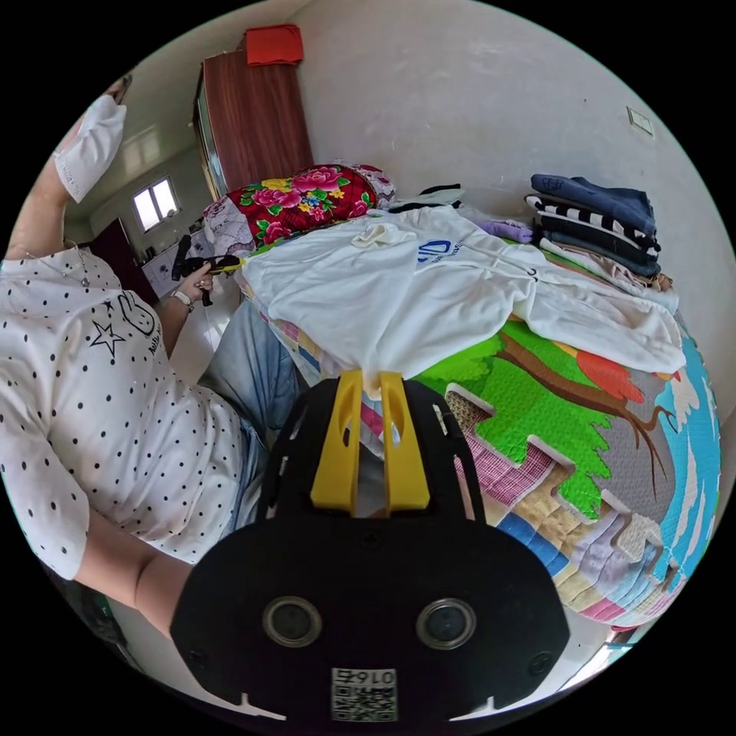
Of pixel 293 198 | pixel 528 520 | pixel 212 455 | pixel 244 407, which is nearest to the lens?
pixel 528 520

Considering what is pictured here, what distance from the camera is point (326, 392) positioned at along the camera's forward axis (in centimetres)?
9.8

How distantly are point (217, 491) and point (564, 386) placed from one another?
1.513 ft

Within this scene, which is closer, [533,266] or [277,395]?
[533,266]

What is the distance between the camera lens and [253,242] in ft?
2.31

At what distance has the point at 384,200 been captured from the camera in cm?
96.9

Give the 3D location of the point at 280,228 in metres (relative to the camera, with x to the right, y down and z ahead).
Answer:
(-0.381, -0.606, 0.743)

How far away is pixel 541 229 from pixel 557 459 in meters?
0.72

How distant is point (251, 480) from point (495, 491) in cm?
38.5

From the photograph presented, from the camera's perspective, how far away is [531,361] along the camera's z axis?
18.8 centimetres

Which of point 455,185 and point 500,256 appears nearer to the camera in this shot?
point 500,256

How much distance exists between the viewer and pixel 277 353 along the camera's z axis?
61.7cm

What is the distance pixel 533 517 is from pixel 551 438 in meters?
0.08

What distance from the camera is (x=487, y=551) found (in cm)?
4.0

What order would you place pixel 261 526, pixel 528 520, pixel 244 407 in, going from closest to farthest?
pixel 261 526
pixel 528 520
pixel 244 407

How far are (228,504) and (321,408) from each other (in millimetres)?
324

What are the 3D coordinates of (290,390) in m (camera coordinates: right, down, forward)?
(-0.266, 0.054, 0.681)

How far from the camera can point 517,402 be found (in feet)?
0.53

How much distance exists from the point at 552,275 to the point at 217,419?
656mm

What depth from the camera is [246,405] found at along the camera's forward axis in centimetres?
51.8

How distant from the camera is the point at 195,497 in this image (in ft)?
0.72

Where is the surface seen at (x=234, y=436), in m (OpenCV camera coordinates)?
(-0.252, 0.116, 0.346)

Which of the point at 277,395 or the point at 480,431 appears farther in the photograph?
the point at 277,395
